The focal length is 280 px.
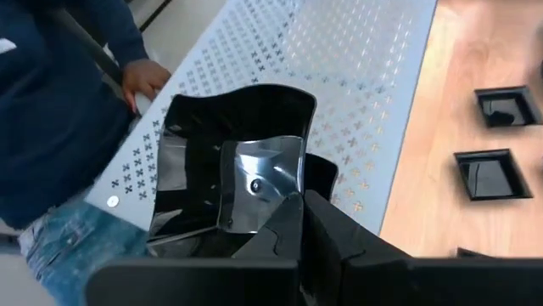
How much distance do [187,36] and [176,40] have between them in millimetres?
71

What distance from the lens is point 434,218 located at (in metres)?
0.319

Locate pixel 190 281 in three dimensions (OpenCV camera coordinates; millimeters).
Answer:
(-11, 17, 36)

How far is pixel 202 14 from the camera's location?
6.093 feet

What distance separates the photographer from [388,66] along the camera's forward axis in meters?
0.246

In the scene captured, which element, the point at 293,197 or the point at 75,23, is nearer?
the point at 293,197

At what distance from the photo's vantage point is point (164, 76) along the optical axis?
711mm

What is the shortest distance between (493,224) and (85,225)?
685 mm

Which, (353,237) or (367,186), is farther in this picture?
(367,186)

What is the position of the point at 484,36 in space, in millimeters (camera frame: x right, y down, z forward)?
(337, -189, 433)

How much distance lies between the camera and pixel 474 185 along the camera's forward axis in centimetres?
32.1

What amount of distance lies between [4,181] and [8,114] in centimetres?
13.3

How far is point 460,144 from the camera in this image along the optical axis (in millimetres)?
356

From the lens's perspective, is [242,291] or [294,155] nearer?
[242,291]

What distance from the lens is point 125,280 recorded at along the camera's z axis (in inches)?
1.40

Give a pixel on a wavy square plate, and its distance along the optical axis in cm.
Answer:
(233, 161), 15.8 cm

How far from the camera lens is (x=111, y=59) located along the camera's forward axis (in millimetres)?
713

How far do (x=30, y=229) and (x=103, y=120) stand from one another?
27.8cm
